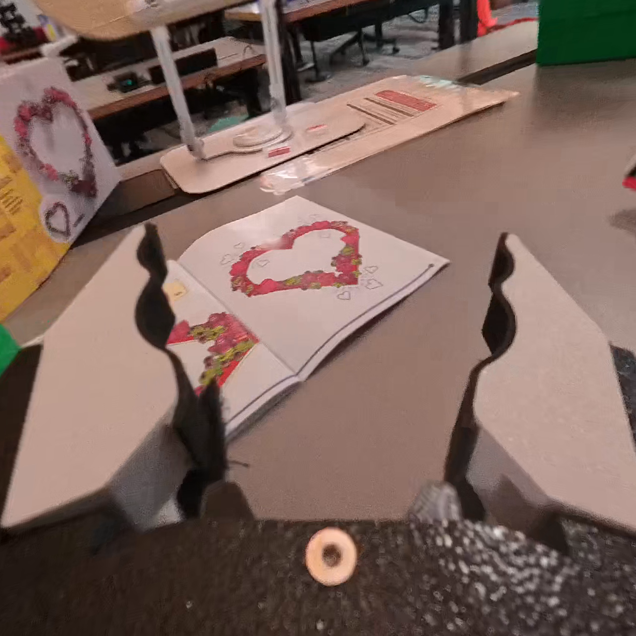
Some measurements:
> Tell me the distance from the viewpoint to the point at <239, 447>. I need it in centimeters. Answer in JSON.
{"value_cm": 20.5}
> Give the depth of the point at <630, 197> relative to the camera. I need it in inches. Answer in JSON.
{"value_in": 10.8}
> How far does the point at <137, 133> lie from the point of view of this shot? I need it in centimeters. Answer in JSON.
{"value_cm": 154.4}
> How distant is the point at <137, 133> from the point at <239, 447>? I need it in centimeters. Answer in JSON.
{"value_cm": 168.5}
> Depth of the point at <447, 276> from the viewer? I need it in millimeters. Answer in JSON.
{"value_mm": 257}
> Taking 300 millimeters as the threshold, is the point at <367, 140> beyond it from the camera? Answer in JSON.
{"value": true}
